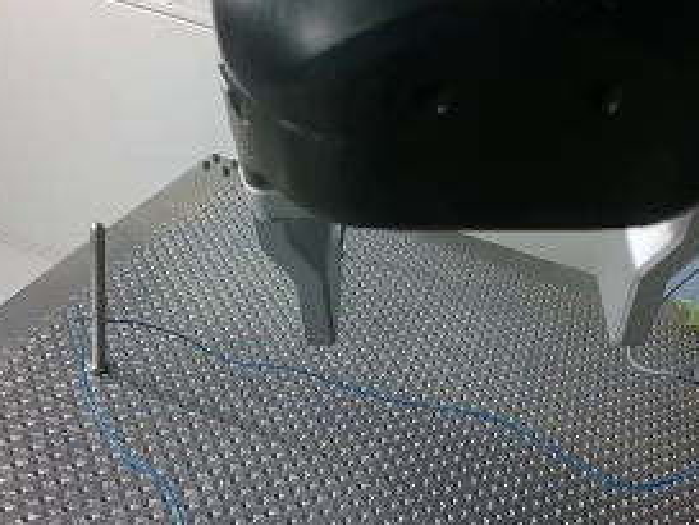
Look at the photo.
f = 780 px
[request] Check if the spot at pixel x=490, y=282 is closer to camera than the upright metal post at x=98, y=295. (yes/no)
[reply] No
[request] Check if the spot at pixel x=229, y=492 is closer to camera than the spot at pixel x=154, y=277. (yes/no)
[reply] Yes
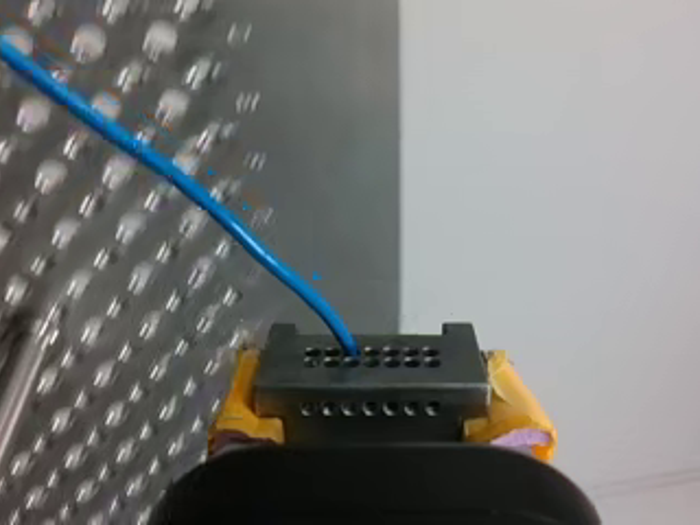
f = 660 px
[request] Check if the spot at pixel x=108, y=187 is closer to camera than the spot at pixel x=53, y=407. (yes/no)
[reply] Yes
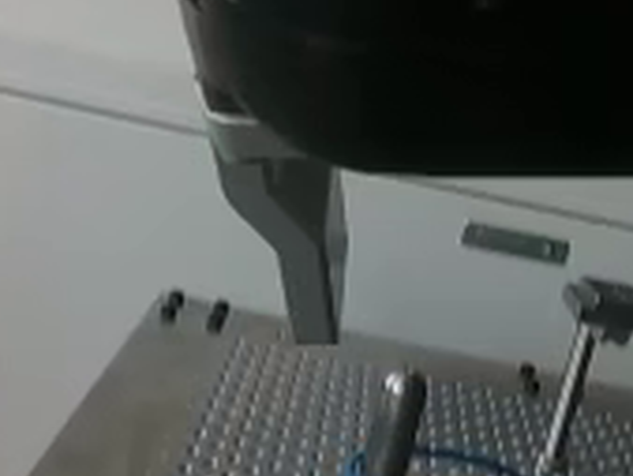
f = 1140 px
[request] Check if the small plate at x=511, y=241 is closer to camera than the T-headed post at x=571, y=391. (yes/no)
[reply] No
